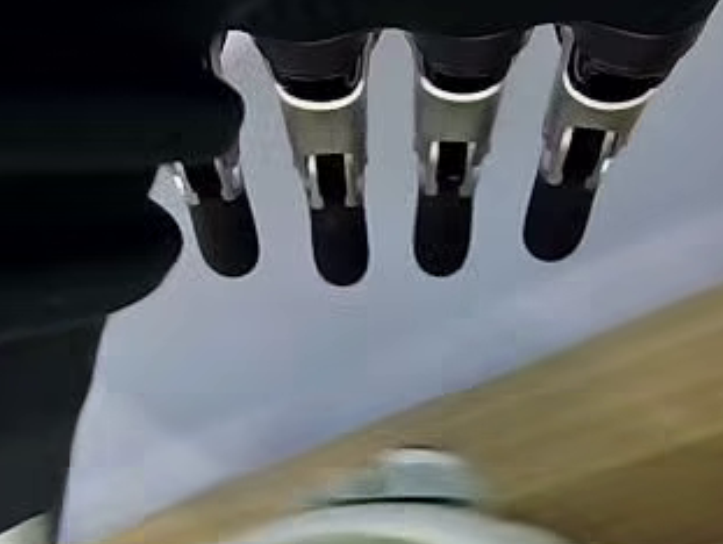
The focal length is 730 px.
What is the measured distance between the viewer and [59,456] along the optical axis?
0.073 metres

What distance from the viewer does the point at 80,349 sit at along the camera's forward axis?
2.68 inches

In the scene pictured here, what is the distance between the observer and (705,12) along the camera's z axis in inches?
3.32

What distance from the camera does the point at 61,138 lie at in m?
0.054

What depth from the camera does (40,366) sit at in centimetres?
6.5

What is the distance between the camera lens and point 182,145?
0.202 ft

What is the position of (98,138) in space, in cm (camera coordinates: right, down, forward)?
(-1.9, -0.9, 5.6)

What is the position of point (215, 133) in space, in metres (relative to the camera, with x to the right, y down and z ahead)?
(-0.012, -0.011, 0.063)

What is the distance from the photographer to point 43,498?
0.075 metres

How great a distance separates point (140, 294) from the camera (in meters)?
0.066

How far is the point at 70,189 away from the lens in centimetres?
5.9
